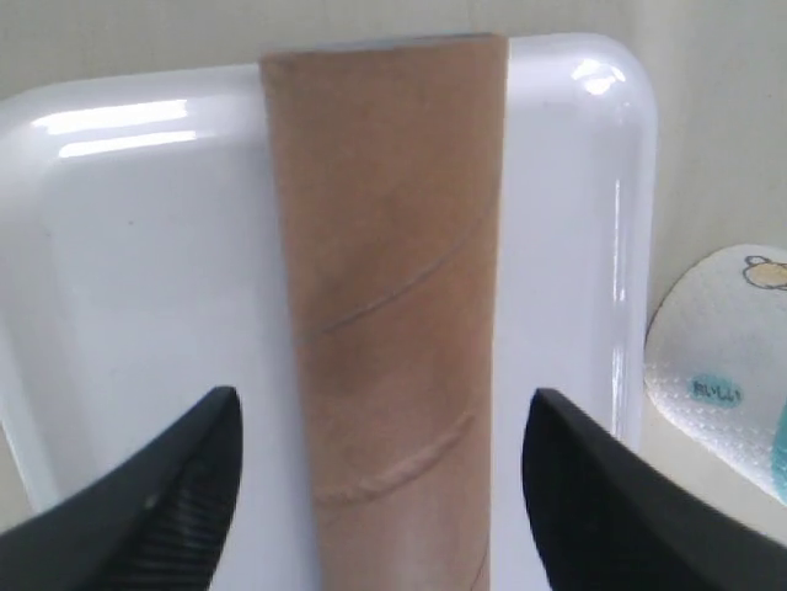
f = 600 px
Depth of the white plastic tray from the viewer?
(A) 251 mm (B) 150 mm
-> B
